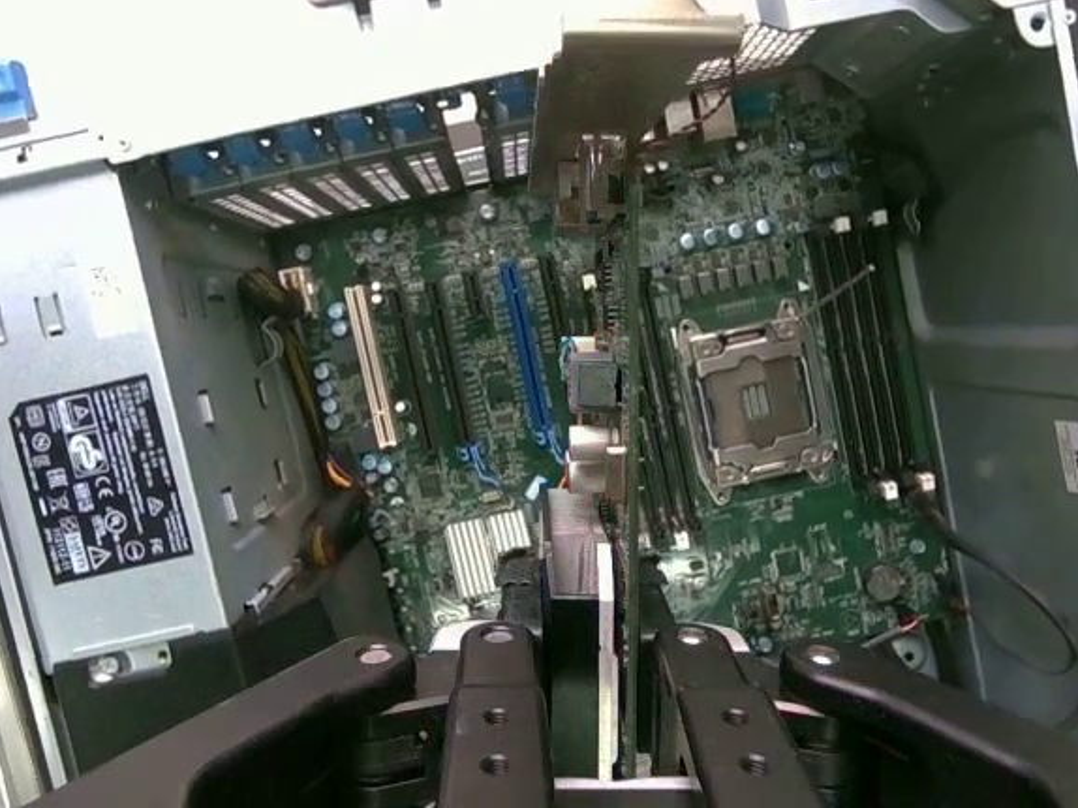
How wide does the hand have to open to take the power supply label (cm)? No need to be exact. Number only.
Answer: 5
